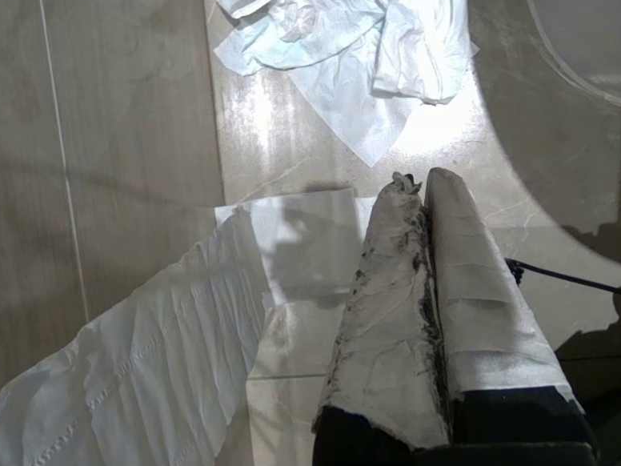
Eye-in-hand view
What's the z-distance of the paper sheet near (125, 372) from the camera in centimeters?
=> 19.7 centimeters
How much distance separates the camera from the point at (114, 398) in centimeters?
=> 18.7 centimeters
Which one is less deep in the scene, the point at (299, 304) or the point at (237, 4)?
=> the point at (237, 4)
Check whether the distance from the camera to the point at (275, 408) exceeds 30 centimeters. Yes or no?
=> yes
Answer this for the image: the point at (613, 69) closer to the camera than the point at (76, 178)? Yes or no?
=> no
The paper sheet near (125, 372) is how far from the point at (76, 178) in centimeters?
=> 17.9 centimeters
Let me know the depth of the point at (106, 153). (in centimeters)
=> 36.9 centimeters
